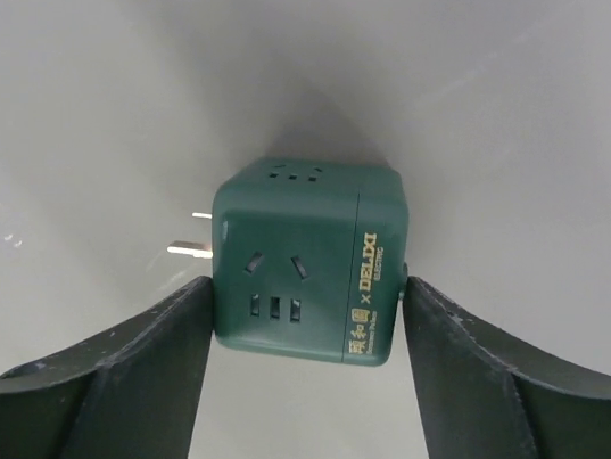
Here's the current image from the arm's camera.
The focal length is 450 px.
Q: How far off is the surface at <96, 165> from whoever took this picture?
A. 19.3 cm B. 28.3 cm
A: A. 19.3 cm
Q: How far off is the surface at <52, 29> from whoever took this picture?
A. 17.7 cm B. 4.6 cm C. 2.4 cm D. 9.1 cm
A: A. 17.7 cm
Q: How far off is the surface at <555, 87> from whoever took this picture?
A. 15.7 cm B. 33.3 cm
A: A. 15.7 cm
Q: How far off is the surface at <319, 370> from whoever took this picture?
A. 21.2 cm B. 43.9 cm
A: A. 21.2 cm
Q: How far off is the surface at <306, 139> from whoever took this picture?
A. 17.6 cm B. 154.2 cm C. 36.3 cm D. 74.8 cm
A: A. 17.6 cm
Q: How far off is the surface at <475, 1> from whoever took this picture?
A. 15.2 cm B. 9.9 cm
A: A. 15.2 cm
